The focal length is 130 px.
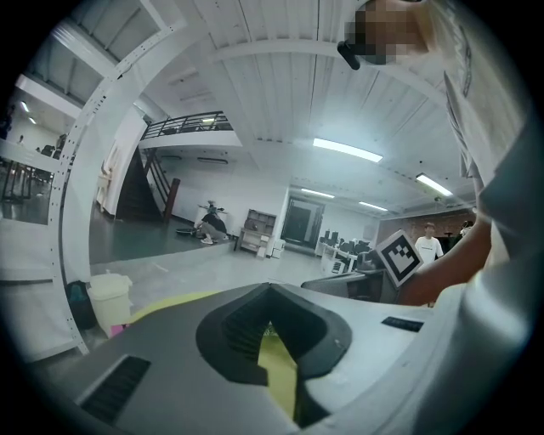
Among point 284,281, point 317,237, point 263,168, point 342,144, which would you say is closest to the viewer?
point 342,144

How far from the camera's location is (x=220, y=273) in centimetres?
207.6

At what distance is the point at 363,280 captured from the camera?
15.4 centimetres

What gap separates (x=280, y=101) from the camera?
5.369 feet

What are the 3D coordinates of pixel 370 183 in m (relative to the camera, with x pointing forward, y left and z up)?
(3.268, -2.972, 1.009)

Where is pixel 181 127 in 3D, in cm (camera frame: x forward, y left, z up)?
(367.8, 341.8, 339.2)

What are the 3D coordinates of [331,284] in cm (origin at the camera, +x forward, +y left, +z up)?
(17.6, -9.3, -10.6)

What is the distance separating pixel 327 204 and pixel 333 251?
112.69 inches

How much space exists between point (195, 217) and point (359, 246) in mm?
5607

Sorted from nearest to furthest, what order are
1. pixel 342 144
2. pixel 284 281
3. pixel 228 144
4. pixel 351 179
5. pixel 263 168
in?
pixel 342 144 < pixel 284 281 < pixel 228 144 < pixel 351 179 < pixel 263 168

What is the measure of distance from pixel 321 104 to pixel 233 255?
12.015ft

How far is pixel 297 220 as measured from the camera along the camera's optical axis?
6.602 metres

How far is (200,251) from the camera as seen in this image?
2.154m

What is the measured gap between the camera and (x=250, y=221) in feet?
12.900

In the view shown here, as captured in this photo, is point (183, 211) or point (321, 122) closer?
point (321, 122)

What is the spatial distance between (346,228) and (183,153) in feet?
26.564

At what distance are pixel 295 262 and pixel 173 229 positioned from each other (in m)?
3.559

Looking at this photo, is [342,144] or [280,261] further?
[280,261]

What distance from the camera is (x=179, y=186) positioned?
4.424m

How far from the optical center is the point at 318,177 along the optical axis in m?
4.111

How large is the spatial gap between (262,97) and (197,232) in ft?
9.862

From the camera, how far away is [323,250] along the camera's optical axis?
16.917ft
